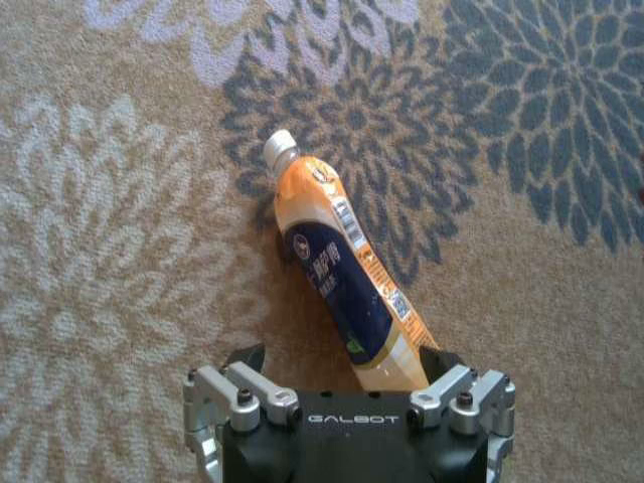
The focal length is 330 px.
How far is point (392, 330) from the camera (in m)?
0.254
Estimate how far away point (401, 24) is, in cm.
39.6
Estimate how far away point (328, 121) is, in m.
0.349
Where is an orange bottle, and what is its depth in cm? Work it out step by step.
Location: (348, 291)
Edges: (310, 282), (370, 248)
Size in pixels = √((370 − 310)² + (282 − 248)²) = 69 px
Actual size ≈ 5.4 cm
Distance from the camera = focal length × actual size / size in pixels = 330 × 5.4 / 69 = 25.8 cm
